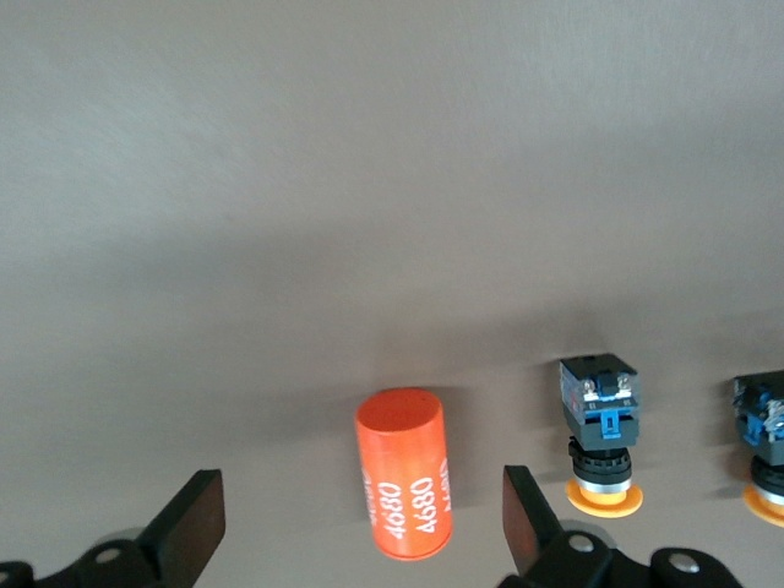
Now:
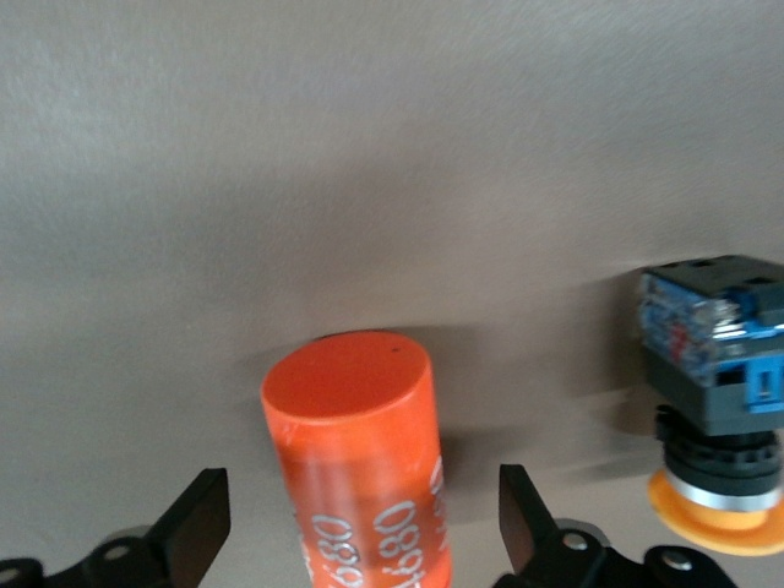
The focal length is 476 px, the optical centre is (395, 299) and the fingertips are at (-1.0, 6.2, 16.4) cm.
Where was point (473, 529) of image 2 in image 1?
[465, 512]
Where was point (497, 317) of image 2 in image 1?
[480, 383]
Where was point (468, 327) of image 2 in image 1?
[463, 388]
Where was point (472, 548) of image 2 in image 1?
[463, 522]
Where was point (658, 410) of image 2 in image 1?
[570, 439]
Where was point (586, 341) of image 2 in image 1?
[530, 398]
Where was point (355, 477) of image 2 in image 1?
[403, 462]
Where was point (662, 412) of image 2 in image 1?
[571, 440]
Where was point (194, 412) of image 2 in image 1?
[308, 430]
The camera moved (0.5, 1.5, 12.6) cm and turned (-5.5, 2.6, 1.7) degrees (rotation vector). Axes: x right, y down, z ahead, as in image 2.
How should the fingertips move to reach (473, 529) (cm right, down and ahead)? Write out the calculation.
Match in image 1: (465, 512)
Lens distortion: small
Corrected for the turn = (465, 512) rotated by (5.5, -2.6, -1.7) degrees = (446, 456)
Shift in y = 456 - 529 = -73 px
Pixels from centre = 456 - 299 = 157 px
Depth = (focal length × move down - pixels from centre × move ahead) / shift = (476 × 1.5 - 157 × 12.6) / (-73) = (714 - 1978.2) / (-73) = -1264.2 / (-73) = 17.3 cm
Right of the camera = (x - centre x) × depth / focal length = (473 - 395) × 17.3 / 476 = 2.8 cm
Down from the camera = (y - centre y) × depth / focal length = (529 - 299) × 17.3 / 476 = 8.4 cm
From the fingertips = (right, down, depth) - fingertips = (2.8, 8.4, 17.3) - (-1.0, 6.2, 16.4) = (3.8, 2.2, 0.9) cm
Would the fingertips close on that exact spot? no
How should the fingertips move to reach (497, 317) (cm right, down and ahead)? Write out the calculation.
Match in image 1: (480, 383)
Lens distortion: small
Corrected for the turn = (480, 383) rotated by (5.5, -2.6, -1.7) degrees = (459, 334)
Shift in x = 459 - 497 = -38 px
Pixels from centre = 459 - 395 = 64 px
Depth = (focal length × move right - pixels from centre × move ahead) / shift = (476 × 0.5 - 64 × 12.6) / (-38) = (238 - 806.4) / (-38) = -568.4 / (-38) = 15.0 cm
Right of the camera = (x - centre x) × depth / focal length = (497 - 395) × 15.0 / 476 = 3.2 cm
Down from the camera = (y - centre y) × depth / focal length = (317 - 299) × 15.0 / 476 = 0.6 cm
From the fingertips = (right, down, depth) - fingertips = (3.2, 0.6, 15.0) - (-1.0, 6.2, 16.4) = (4.2, -5.6, -1.4) cm
Would the fingertips close on that exact spot? no
